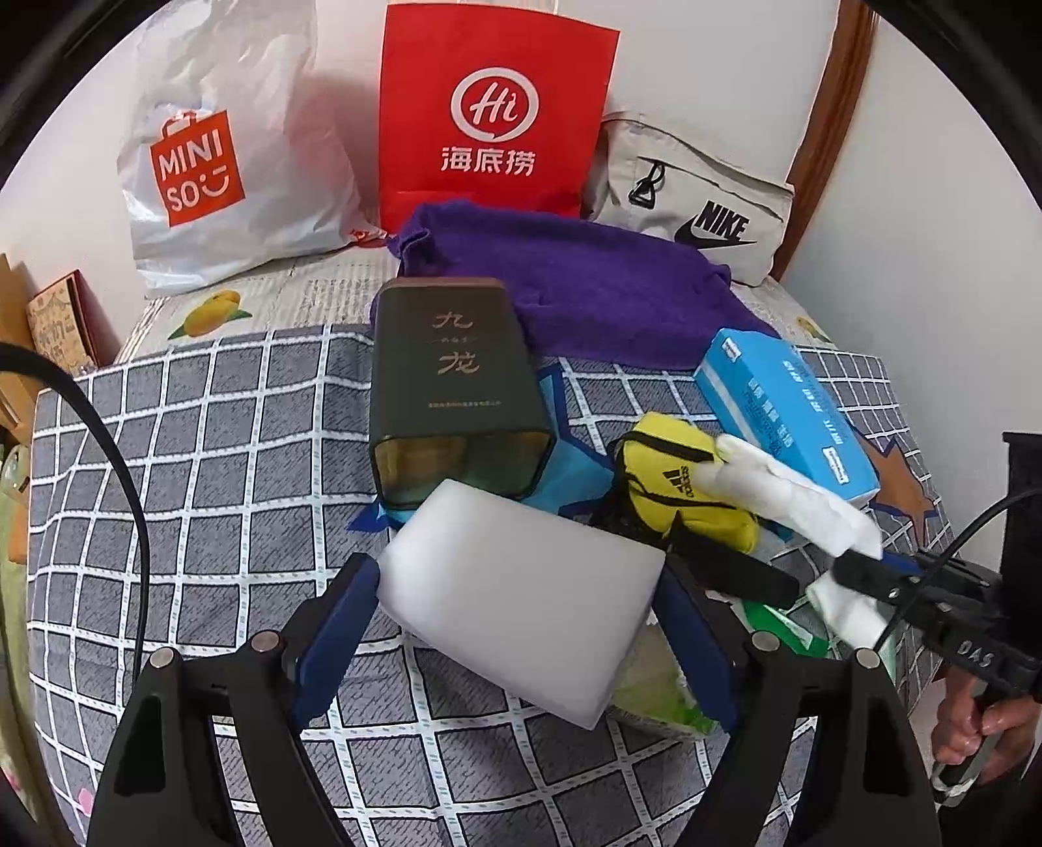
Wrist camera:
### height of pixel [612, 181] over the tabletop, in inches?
approximately 3.3 inches

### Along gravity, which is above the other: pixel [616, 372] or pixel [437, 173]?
pixel [437, 173]

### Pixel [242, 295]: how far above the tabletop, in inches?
approximately 0.0 inches

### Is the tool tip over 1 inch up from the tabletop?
yes

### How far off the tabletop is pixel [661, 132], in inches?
approximately 6.6 inches

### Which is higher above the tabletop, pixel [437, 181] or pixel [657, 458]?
pixel [437, 181]

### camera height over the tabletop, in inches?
approximately 7.2 inches

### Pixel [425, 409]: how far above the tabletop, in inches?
approximately 2.4 inches

